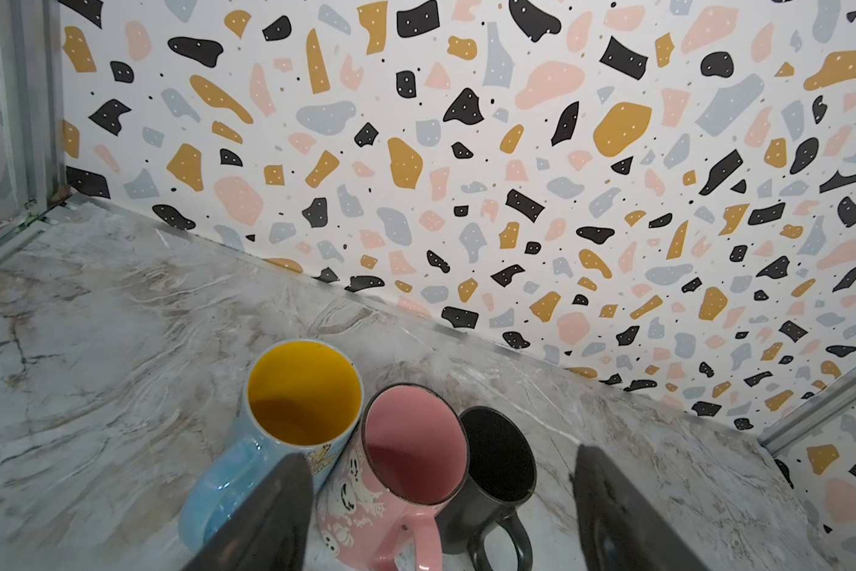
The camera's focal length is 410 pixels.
Which lateral side of the black mug at (502, 468), as seen in the photo, are the fingertips on?
Answer:
left
Is my hand over to the right of the pink mug at (401, 468)? Reply YES or NO.
Answer:
YES
Assess: does a 40 cm forward motion of the gripper take the fingertips past the black mug at (502, 468)? Reply YES or NO.
Answer:
YES
